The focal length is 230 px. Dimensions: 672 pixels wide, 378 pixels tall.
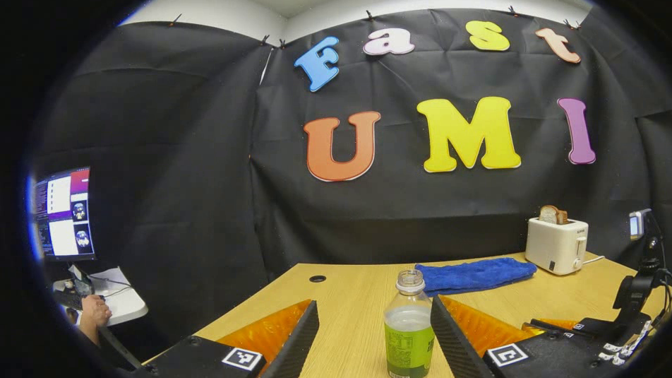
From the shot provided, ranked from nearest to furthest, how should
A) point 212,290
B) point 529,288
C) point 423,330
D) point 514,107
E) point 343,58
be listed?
point 423,330 → point 529,288 → point 514,107 → point 212,290 → point 343,58

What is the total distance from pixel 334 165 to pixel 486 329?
0.710 meters

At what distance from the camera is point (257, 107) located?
2.985 ft

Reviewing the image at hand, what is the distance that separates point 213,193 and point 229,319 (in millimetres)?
515

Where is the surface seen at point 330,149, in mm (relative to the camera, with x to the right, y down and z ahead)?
(-23, -156, 774)

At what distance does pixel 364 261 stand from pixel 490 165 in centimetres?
53.7

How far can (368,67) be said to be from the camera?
764 mm

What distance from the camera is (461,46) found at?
0.607 m

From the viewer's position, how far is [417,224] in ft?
2.063

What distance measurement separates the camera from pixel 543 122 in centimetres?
48.1

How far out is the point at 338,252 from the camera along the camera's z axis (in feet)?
2.390

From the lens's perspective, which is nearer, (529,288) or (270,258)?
(529,288)

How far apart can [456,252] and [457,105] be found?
53.8cm

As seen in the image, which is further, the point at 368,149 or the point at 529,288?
the point at 368,149

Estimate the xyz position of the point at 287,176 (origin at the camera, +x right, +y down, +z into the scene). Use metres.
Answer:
(-0.176, -0.054, 0.804)

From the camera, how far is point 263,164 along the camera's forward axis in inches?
32.89

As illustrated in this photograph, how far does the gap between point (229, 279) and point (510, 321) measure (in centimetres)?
84.6

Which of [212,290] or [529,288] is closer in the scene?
[529,288]

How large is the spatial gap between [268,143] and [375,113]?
1.391 feet

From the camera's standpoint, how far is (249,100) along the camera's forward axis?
0.892 metres

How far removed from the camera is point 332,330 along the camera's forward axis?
31.9 cm

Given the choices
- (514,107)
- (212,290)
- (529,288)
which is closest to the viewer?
(529,288)

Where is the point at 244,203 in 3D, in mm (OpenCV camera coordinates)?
(-347, 53, 803)
